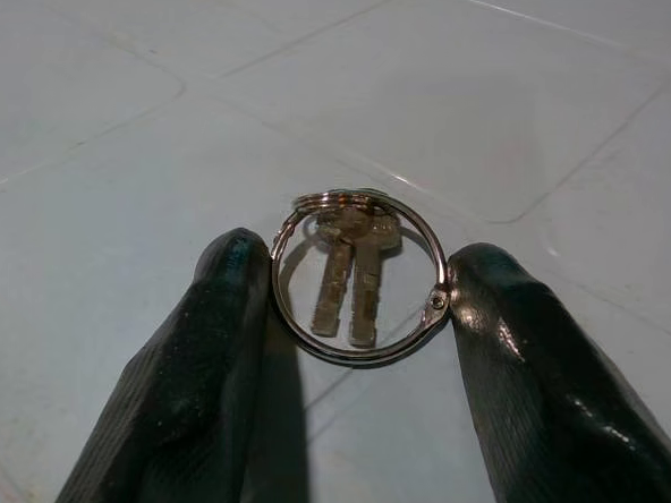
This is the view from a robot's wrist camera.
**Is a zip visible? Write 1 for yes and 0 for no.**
0

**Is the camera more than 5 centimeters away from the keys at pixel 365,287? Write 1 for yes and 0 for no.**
1

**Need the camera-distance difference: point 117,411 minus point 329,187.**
approximately -7.1 centimeters

